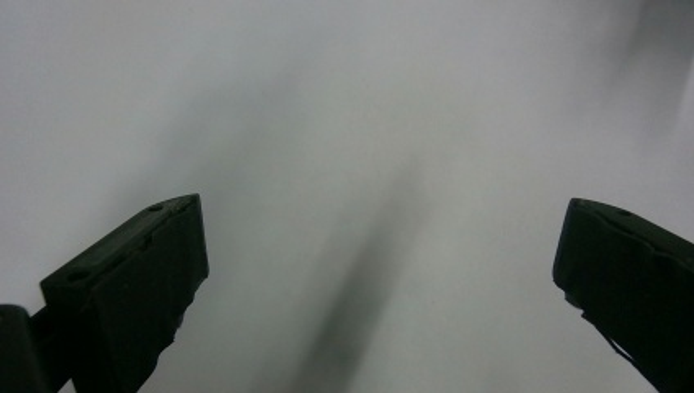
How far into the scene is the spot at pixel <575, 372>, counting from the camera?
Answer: 16.4cm
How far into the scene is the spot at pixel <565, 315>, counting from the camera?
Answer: 16.9cm
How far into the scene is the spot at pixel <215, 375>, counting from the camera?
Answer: 14.7cm
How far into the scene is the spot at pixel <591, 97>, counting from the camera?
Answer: 19.8cm
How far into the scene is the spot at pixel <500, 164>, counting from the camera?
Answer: 18.3cm
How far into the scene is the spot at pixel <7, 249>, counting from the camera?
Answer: 14.9cm
